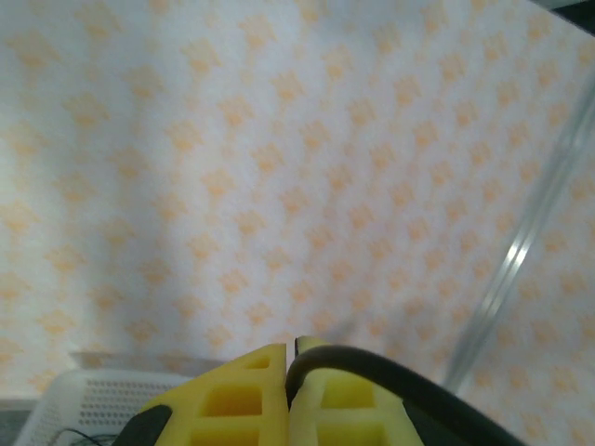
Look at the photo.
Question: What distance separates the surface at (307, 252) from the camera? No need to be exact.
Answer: 72 cm

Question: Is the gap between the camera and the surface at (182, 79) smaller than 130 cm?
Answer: yep

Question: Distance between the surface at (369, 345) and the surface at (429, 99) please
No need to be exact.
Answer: 55 cm

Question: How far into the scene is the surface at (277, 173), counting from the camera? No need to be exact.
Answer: 65 cm

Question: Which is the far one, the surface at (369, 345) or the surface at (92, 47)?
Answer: the surface at (369, 345)

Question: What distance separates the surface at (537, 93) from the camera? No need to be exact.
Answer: 73 cm

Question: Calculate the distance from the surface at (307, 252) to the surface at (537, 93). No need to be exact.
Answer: 57 cm

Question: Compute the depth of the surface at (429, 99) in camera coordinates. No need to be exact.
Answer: 68 cm

